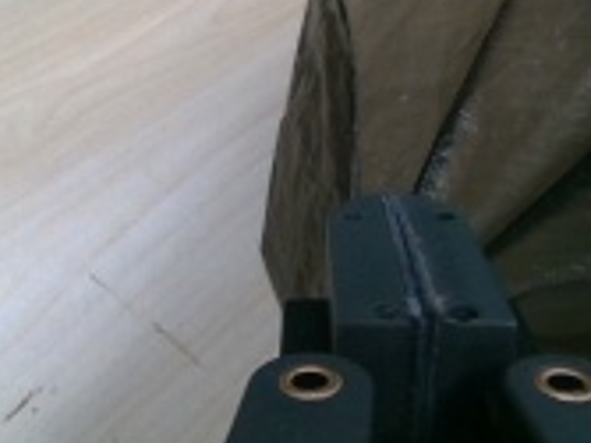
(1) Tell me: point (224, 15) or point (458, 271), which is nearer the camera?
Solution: point (458, 271)
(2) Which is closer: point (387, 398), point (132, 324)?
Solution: point (387, 398)
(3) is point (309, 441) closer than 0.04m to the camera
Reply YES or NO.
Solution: NO.
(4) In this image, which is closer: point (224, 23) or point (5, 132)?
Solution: point (5, 132)
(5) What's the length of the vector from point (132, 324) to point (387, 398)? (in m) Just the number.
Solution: 0.170
